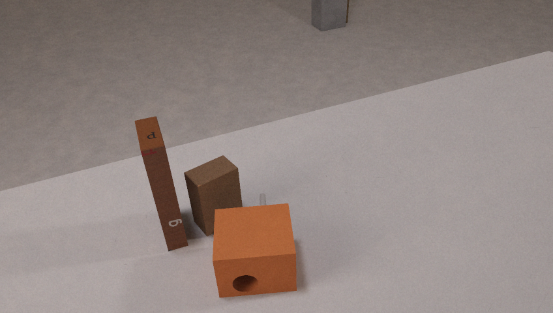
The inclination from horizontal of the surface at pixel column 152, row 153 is 90 deg.
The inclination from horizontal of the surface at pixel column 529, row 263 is 0 deg.
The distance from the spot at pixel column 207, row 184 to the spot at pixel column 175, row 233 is 5.8 centimeters.
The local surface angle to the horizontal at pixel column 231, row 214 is 0 deg.
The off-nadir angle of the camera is 54 deg.
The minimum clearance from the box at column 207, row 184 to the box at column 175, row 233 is 1.2 centimeters.
